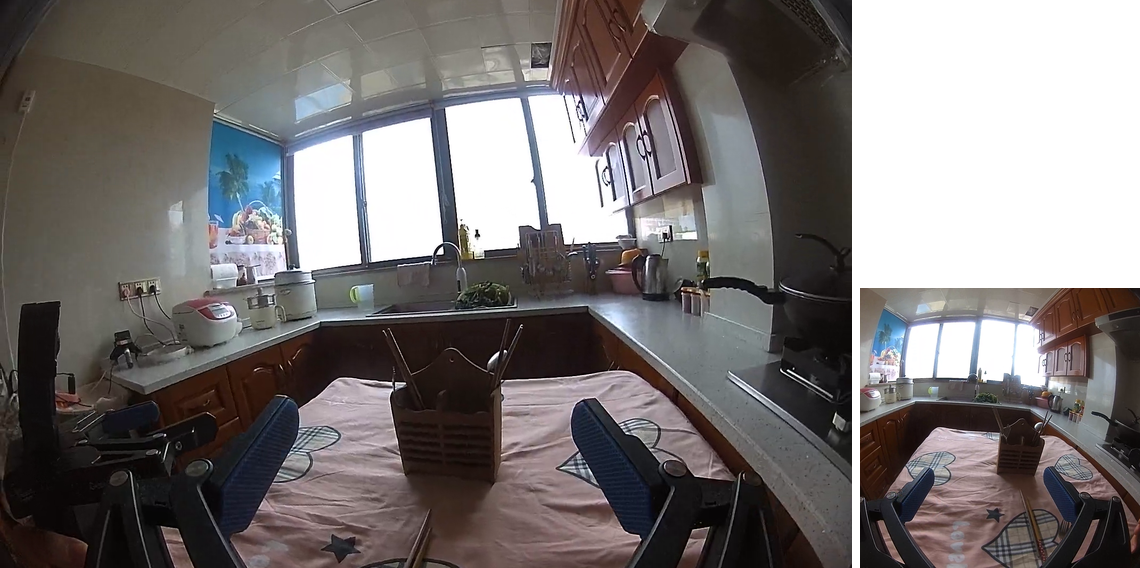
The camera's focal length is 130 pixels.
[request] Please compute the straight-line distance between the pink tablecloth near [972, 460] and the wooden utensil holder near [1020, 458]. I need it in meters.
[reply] 0.182 m
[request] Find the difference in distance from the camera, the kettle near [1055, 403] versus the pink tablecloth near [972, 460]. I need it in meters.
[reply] 1.120 m
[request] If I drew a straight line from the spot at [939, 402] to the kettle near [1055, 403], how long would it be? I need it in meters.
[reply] 1.432 m
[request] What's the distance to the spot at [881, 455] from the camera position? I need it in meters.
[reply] 0.777 m
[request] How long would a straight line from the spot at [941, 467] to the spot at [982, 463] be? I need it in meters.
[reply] 0.153 m
